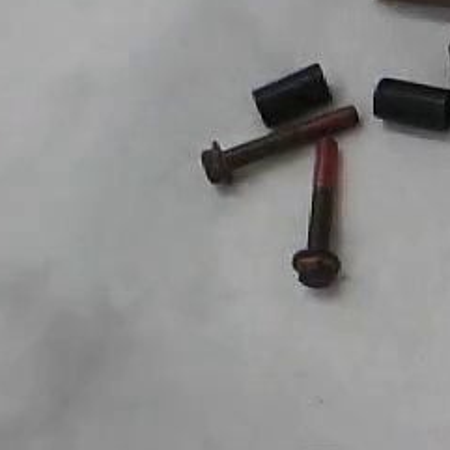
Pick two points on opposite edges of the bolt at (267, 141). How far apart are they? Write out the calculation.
True size ~ 6.6 cm
Edges: (206, 169), (347, 106)
Apparent size = sqrt((347 - 206)**2 + (169 - 106)**2) = 154 px
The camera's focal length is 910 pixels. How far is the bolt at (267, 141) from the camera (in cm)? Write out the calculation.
Distance = focal length * true size / apparent size = 910 * 6.6 / 154 = 39.0 cm
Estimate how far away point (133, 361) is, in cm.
37.4
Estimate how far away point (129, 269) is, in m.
0.388
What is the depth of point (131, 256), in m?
0.390
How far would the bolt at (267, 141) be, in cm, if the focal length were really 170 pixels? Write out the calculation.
Distance = focal length * true size / apparent size = 170 * 6.6 / 154 = 7.3 cm
